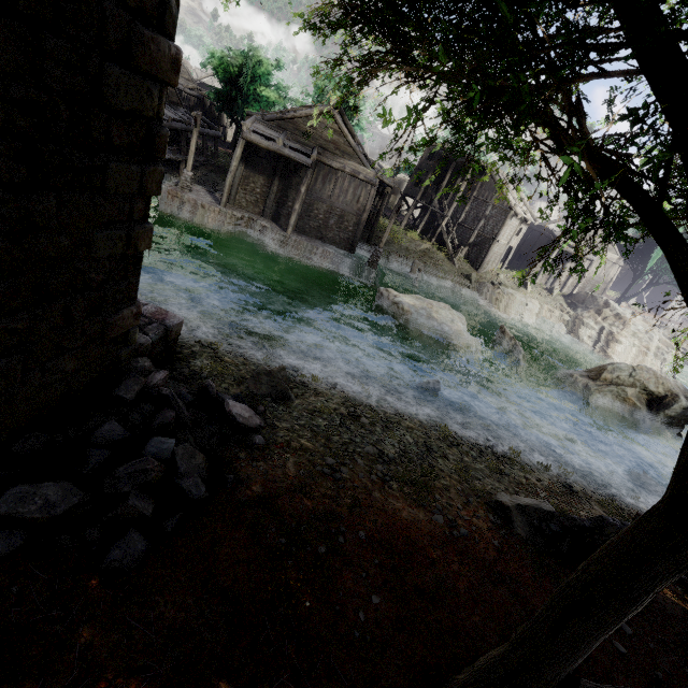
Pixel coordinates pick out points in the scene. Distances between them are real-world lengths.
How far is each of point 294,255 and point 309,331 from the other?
11.5 m

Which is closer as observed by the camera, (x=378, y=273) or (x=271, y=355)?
(x=271, y=355)

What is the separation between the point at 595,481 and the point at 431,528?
29.3 feet

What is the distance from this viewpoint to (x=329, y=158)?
24.5m

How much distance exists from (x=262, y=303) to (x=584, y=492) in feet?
45.1

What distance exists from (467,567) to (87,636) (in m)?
4.80

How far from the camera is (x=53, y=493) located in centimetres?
380

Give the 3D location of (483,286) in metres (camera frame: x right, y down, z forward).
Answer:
(13.44, -5.55, 33.22)

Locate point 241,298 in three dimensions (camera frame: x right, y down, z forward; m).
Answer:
(-4.65, -2.07, 15.58)

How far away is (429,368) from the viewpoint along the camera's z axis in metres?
16.5

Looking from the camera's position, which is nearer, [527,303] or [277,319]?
[277,319]

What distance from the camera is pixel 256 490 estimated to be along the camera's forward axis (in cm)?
531

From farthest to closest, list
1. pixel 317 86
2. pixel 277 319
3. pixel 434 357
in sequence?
pixel 317 86
pixel 434 357
pixel 277 319

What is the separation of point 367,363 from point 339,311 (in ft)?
18.6

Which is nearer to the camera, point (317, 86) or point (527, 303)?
point (527, 303)

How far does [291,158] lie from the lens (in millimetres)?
22375

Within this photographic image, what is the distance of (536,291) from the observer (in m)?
36.6

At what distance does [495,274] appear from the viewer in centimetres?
3603

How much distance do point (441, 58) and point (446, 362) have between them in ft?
57.4

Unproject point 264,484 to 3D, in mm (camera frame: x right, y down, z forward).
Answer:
(-1266, 2248, 5512)

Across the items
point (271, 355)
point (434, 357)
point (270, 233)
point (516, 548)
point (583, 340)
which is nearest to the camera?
point (516, 548)

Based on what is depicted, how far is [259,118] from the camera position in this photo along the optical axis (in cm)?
2309

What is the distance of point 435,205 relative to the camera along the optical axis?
120ft
